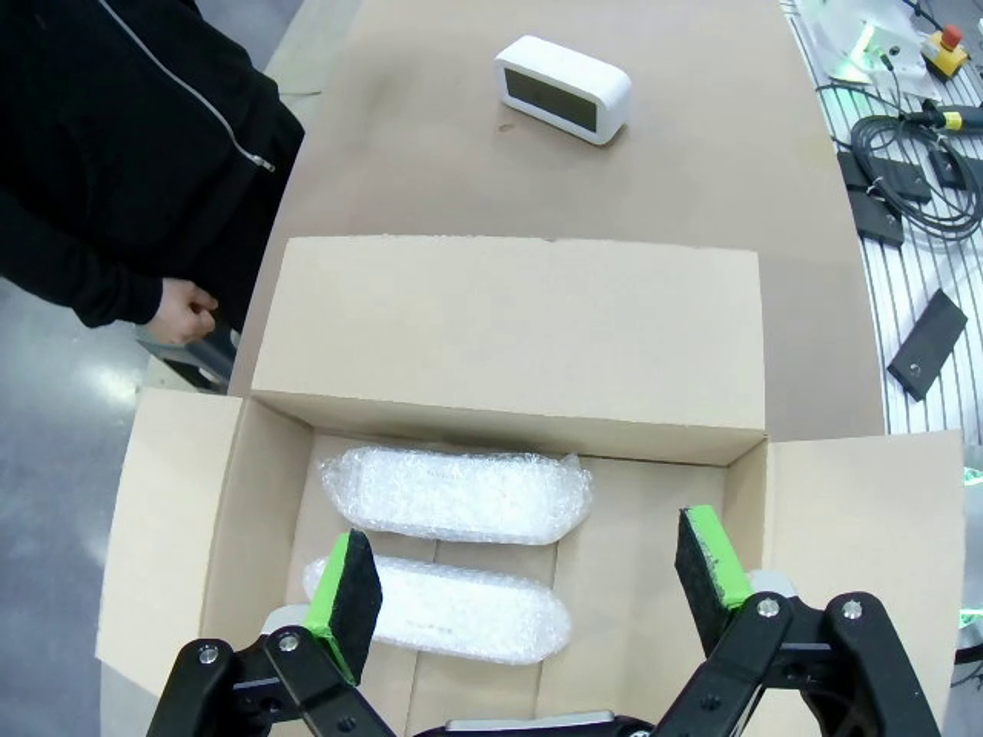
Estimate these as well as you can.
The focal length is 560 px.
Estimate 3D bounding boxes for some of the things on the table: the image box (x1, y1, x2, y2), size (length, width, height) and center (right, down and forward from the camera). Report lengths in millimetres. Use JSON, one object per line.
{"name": "white digital clock", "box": [495, 35, 631, 144], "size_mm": [135, 56, 72], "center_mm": [73, -272, 505]}

